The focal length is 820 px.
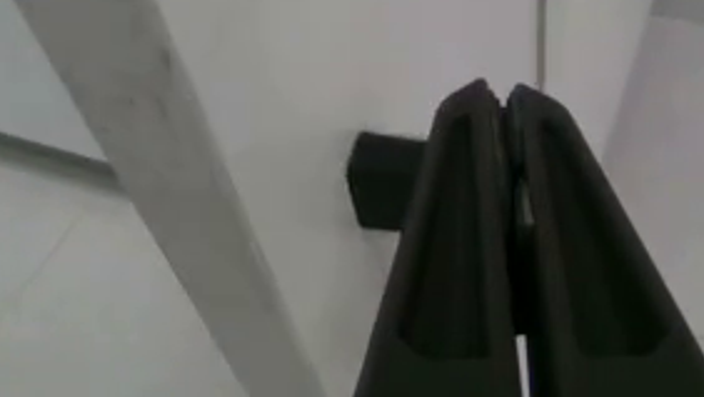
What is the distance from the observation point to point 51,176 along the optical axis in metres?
1.154

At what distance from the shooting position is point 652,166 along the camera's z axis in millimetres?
973

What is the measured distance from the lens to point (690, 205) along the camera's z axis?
0.926 m

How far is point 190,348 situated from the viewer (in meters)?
0.939

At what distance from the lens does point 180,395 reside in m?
0.907

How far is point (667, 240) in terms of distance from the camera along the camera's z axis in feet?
2.963

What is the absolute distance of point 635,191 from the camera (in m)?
0.953
